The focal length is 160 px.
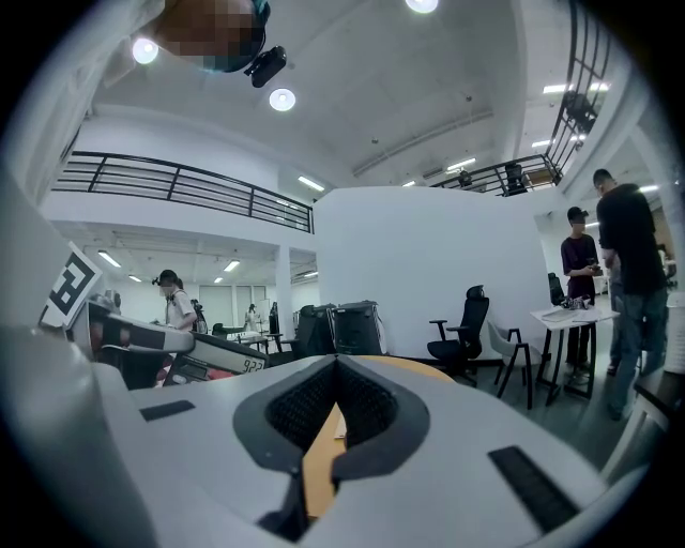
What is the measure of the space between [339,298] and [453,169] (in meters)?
6.718

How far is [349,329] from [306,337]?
1.871 ft

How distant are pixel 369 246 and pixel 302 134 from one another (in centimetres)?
432.7

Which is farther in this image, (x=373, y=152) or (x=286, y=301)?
(x=373, y=152)

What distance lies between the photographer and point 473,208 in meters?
1.769

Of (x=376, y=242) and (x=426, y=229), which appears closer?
(x=426, y=229)

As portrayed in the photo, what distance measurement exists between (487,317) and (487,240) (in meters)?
1.000

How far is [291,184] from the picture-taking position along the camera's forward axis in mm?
5279

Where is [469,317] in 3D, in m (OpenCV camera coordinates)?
(1.541, 0.508, 1.606)

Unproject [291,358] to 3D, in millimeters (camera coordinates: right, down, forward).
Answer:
(-620, 1051, 1868)

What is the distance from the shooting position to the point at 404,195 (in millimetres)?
2429

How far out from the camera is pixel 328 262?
340.5cm

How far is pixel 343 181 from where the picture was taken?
5.305 m

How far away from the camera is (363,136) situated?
4.394 meters

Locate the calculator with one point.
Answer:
(189,369)

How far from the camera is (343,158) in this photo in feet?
17.548

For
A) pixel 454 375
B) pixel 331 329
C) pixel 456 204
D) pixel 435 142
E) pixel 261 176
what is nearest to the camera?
pixel 454 375

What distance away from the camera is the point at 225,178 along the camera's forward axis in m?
2.491
